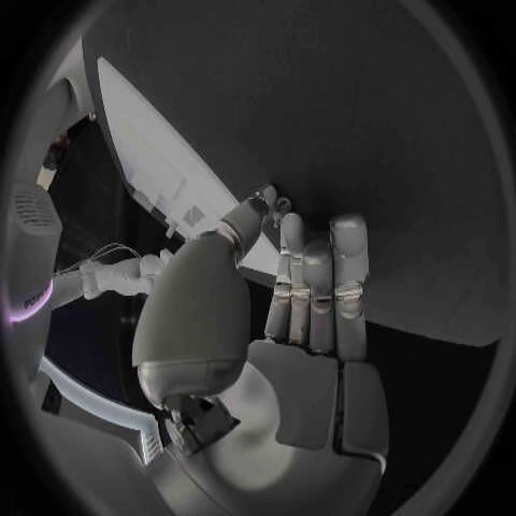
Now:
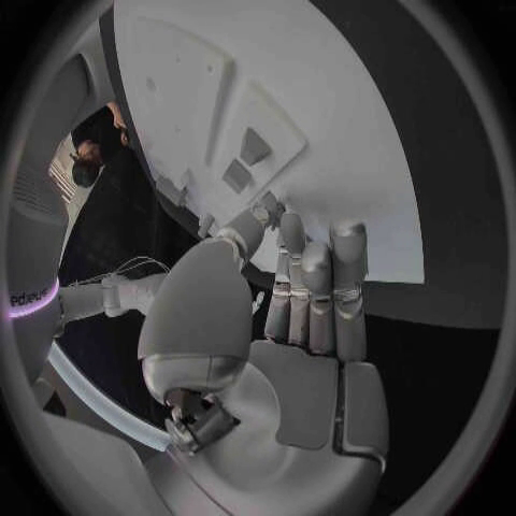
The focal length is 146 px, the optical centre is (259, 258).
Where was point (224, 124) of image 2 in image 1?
[183, 191]
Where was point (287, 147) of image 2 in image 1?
[211, 216]
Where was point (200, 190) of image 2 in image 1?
[168, 205]
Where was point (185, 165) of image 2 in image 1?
[158, 192]
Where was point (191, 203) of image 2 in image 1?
[160, 207]
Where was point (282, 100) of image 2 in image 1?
[207, 198]
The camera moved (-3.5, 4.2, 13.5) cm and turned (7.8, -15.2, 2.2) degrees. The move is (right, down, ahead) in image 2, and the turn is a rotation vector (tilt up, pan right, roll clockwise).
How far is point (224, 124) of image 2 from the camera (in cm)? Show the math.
In image 1: (183, 191)
Lens distortion: too large to triangulate
Depth ≈ 10.3 cm
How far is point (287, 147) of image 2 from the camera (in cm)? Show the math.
In image 1: (211, 216)
Lens distortion: too large to triangulate
Depth ≈ 8.8 cm
